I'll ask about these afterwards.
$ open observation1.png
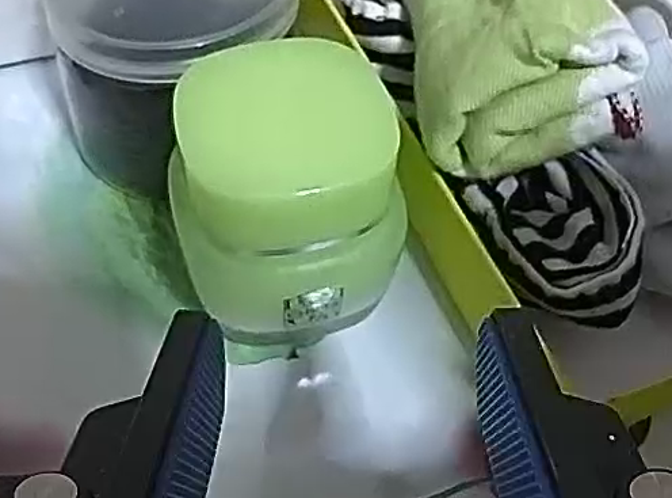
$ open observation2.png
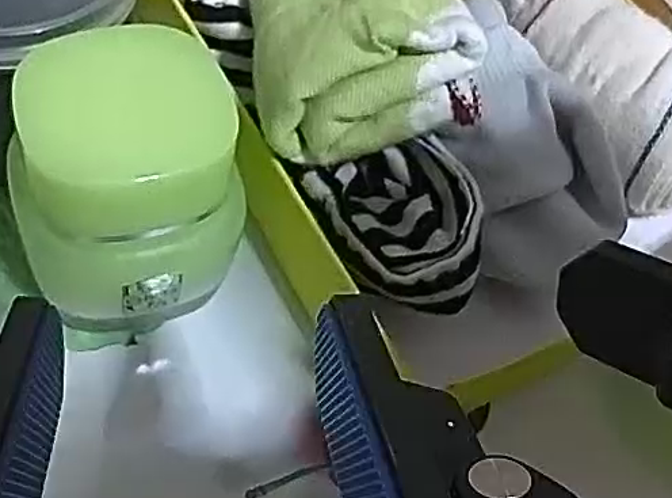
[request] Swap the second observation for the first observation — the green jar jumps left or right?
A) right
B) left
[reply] A
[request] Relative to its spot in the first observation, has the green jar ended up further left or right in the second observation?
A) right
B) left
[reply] B
